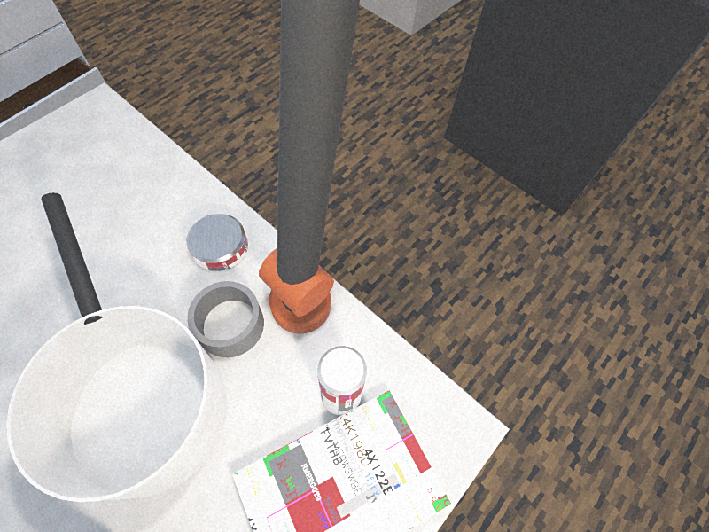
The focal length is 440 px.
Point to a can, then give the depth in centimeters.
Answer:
(217, 242), 64.7 centimeters

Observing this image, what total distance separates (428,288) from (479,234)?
0.317 metres

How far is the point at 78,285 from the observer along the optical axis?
1.686 ft

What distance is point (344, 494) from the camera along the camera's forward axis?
0.511 m

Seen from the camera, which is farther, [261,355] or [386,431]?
[261,355]

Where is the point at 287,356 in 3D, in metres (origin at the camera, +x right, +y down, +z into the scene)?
(-0.092, 0.125, 0.608)

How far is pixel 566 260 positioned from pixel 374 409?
1.362 m

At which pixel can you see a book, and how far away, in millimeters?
[345, 477], 520 millimeters

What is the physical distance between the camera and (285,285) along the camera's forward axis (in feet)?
1.739

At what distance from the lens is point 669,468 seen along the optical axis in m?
1.338

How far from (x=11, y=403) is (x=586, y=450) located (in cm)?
145.0

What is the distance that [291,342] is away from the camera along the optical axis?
0.617 m

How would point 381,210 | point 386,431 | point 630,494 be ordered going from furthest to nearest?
point 381,210 → point 630,494 → point 386,431

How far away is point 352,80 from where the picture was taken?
6.790 feet

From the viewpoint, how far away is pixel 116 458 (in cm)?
53.8

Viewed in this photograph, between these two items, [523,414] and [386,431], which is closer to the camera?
[386,431]

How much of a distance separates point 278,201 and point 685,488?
1.553 metres

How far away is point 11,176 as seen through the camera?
73.1 centimetres

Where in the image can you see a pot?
[112, 396]

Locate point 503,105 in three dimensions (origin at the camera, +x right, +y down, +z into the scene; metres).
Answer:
(0.538, -0.576, 1.596)
